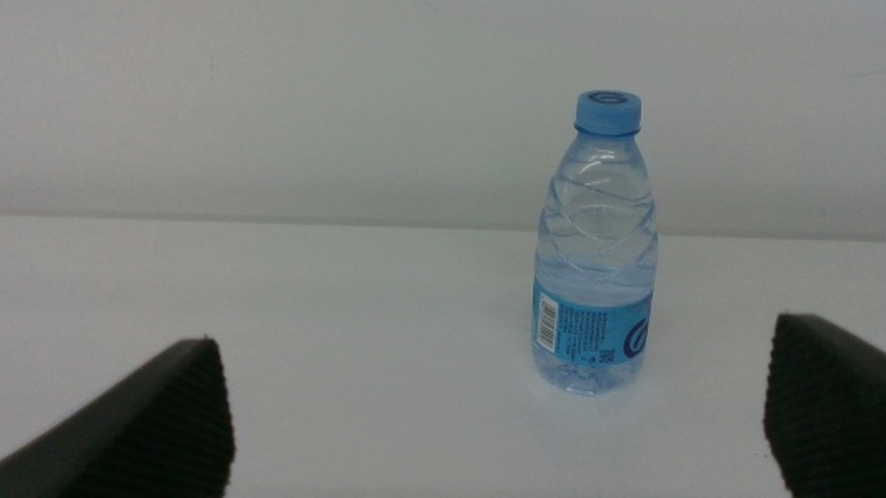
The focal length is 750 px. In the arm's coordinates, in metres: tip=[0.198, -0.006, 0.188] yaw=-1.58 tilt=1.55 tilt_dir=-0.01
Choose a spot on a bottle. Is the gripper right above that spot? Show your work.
Bottle: at (602, 252)
Spot straight below the gripper: below the picture
Offset right in the picture ~ 0.061 m
Offset up in the picture ~ 0.238 m
Picture right, in the arm's axes = (cos(yaw), sin(yaw)) = (cos(-1.58), sin(-1.58)) = (-0.009, -1.000)
Picture up, in the arm's axes = (-sin(yaw), cos(yaw)) = (1.000, -0.009)
Move = offset right * picture right + offset up * picture up = 0.061 * (-0.009, -1.000) + 0.238 * (1.000, -0.009) = (0.237, -0.063) m
Target = tip + move = (0.198, -0.006) + (0.237, -0.063) = (0.435, -0.069) m
Length of the move = sqrt(0.237**2 + (-0.063)**2) = 0.245 m
Lined up (within 0.02 m)? 0.245 >= 0.02, so no
